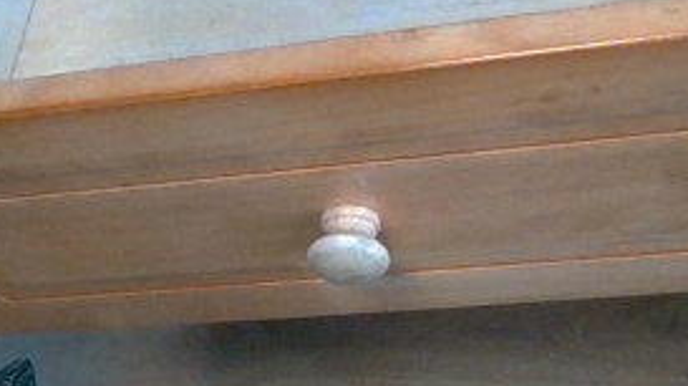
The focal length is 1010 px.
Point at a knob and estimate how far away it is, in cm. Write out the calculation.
Position in the image: (344, 256)
Endpoints: (349, 205), (349, 283)
Apparent size = 283 − 205 = 78 px
Physical size ≈ 2.4 cm
Distance from the camera = focal length × physical size ÷ apparent size = 1010 × 2.4 ÷ 78 = 31.1 cm
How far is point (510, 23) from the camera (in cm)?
25.0
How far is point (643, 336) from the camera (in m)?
0.619
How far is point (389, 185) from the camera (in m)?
0.297
